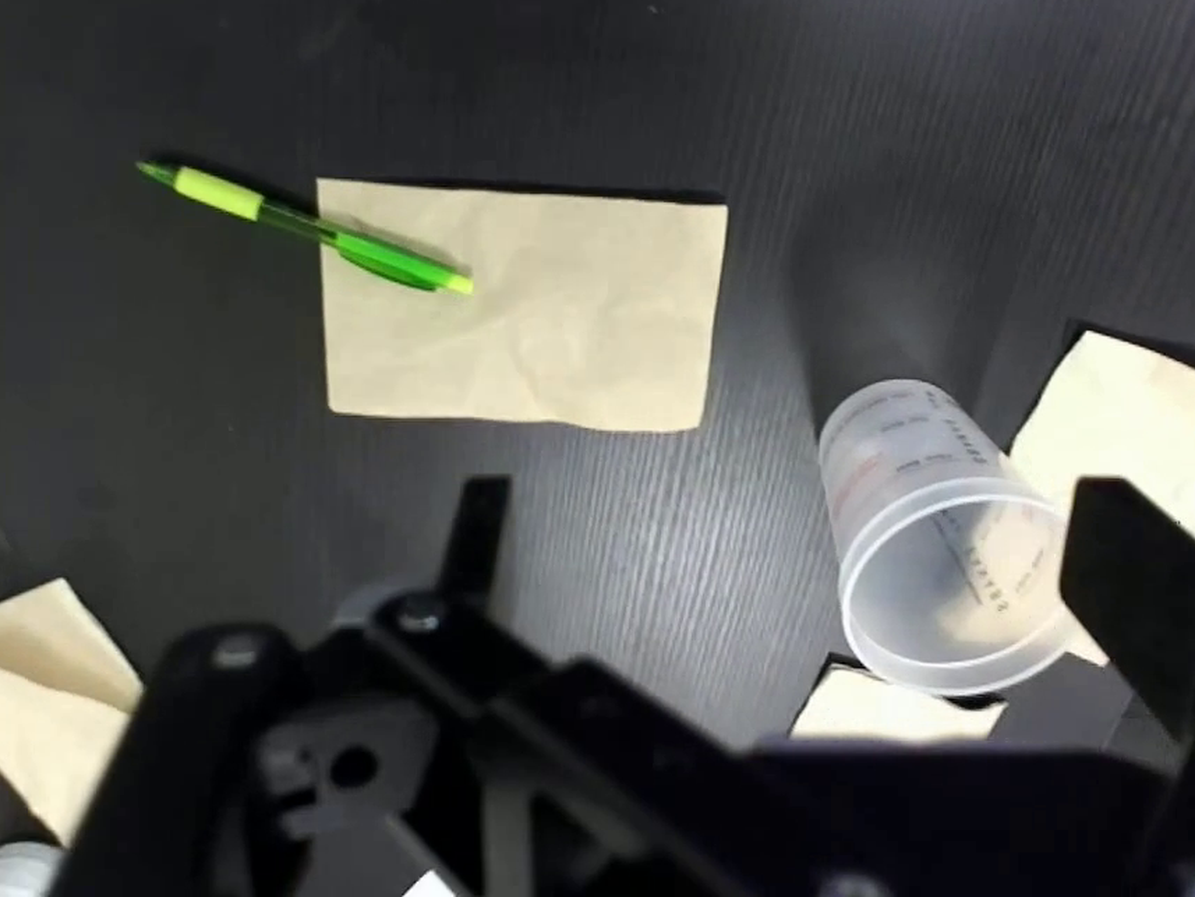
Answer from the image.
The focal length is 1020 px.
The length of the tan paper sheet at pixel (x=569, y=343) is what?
16.5 centimetres
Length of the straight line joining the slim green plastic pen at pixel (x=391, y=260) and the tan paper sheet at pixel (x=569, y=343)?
8.3 centimetres
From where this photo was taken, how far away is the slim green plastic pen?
41.6 centimetres
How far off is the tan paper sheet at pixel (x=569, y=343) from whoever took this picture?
44.0 centimetres
